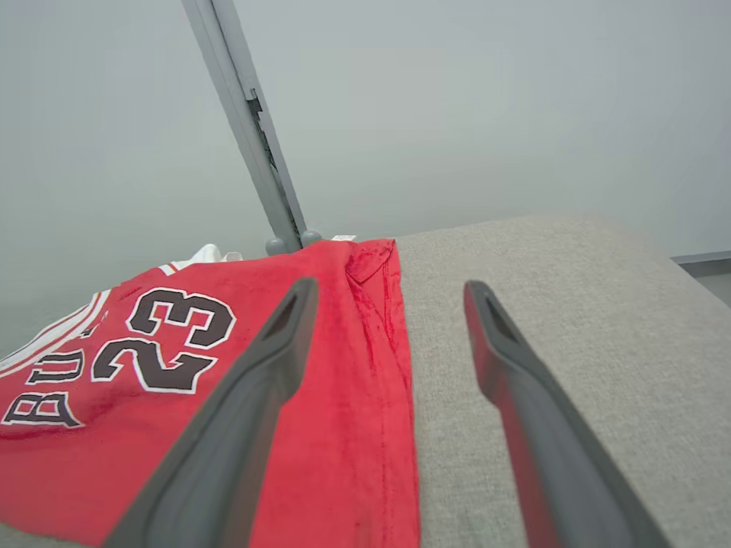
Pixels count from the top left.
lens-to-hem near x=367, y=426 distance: 213 millimeters
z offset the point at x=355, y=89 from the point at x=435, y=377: 333 millimeters
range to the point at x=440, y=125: 595 millimeters
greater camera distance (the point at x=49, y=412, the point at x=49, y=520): The point at x=49, y=412
